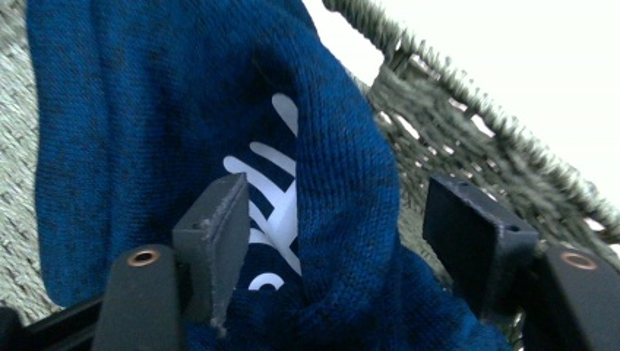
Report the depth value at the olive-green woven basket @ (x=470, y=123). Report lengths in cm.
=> ~10.6 cm
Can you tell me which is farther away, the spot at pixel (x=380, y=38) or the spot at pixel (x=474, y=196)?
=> the spot at pixel (x=380, y=38)
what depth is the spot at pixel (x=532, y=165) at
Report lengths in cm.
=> ~9.7 cm
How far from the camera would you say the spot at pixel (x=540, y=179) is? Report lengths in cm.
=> ~9.9 cm
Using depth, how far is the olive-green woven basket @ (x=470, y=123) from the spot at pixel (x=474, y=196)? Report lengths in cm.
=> ~3.5 cm
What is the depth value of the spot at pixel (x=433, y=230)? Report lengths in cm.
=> ~9.6 cm
